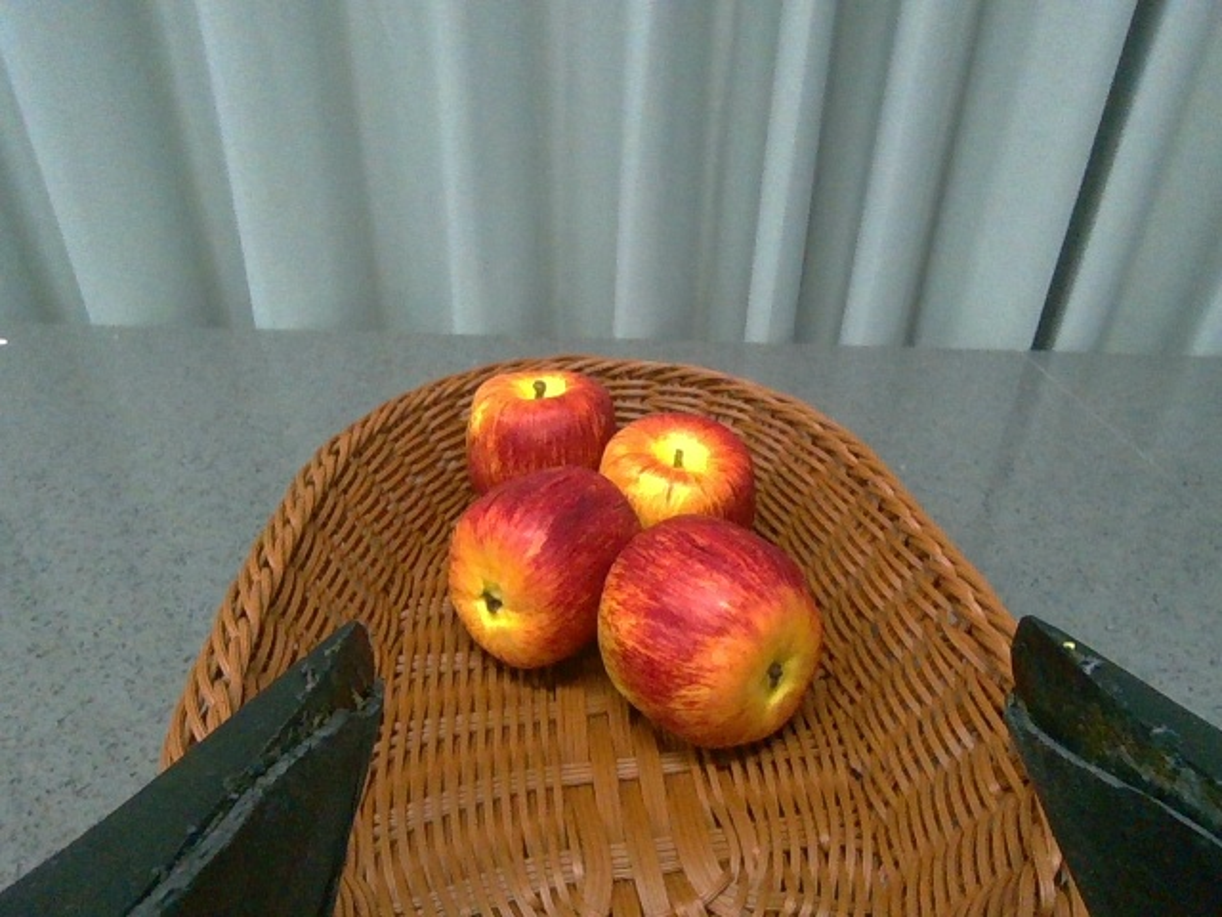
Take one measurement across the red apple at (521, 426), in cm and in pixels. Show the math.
Real size ≈ 6.6 cm
Edge pixels: (466, 438), (614, 408)
Apparent size = √((614 − 466)² + (438 − 408)²) = 151 px
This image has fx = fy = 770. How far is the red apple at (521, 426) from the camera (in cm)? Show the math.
Depth = focal length × real size ÷ apparent size = 770 × 6.6 ÷ 151 = 33.7 cm
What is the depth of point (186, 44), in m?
0.559
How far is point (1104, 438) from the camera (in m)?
0.494
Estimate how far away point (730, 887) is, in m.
0.217
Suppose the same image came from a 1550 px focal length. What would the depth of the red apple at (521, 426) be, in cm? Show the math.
Depth = focal length × real size ÷ apparent size = 1550 × 6.6 ÷ 151 = 67.7 cm
